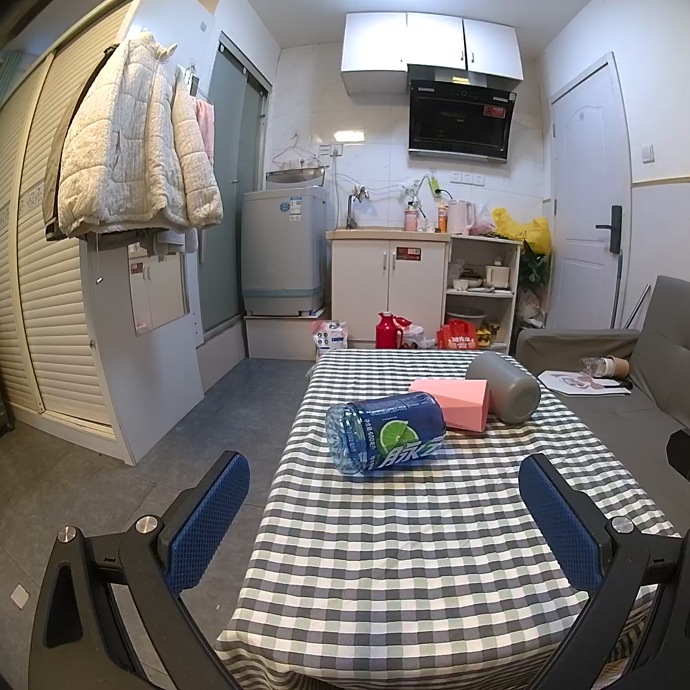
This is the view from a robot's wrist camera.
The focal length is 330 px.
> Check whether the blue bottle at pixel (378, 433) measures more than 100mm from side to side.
no
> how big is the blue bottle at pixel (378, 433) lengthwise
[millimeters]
117mm, roughly.
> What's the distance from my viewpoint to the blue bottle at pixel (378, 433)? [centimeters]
About 30.1cm from the camera.
